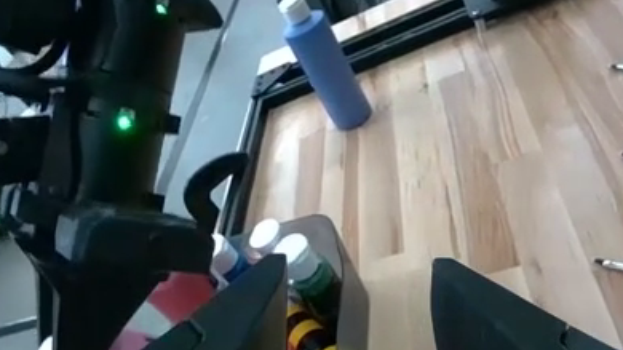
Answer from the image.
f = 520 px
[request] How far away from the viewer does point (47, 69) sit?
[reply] around 23.7 cm
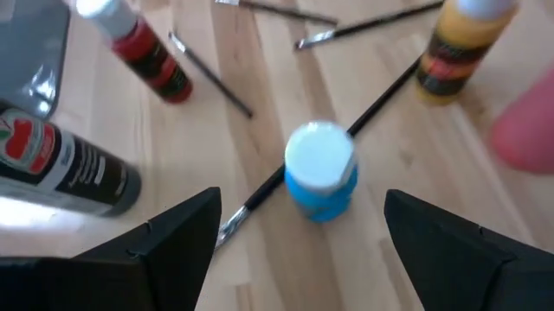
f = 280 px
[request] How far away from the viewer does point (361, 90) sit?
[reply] around 22.4 cm
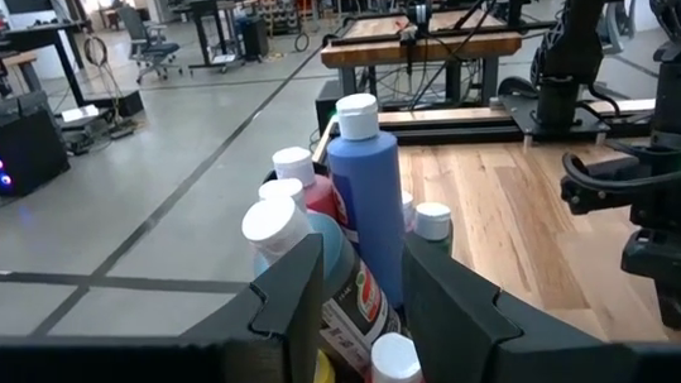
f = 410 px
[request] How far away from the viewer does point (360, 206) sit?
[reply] around 28.7 cm
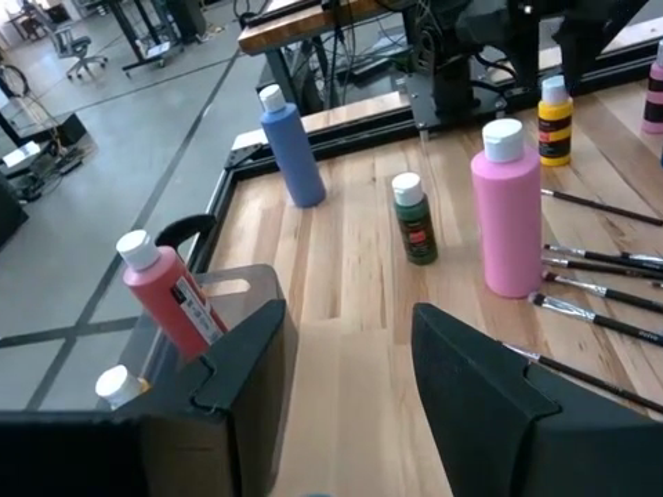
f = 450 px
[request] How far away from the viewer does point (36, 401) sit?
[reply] around 172.5 cm
